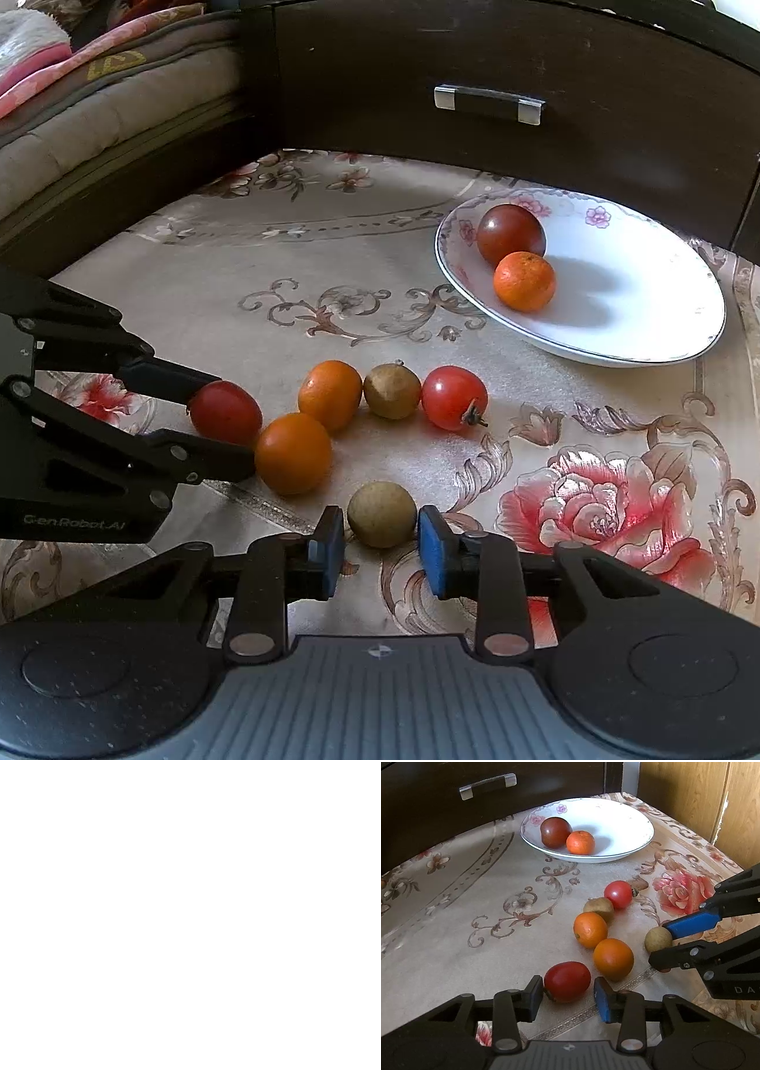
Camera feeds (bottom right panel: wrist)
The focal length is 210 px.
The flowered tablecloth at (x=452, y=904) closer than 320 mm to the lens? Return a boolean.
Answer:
True
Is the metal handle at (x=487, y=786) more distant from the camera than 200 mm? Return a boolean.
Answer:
True
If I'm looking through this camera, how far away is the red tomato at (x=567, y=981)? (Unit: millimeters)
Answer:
141
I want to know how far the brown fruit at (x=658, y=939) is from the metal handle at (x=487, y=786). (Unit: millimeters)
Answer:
316
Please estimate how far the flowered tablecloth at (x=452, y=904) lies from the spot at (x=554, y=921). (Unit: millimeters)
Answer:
127
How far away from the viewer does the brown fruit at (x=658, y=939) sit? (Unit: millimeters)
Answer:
169
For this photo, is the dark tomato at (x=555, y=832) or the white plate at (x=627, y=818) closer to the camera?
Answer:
dark tomato
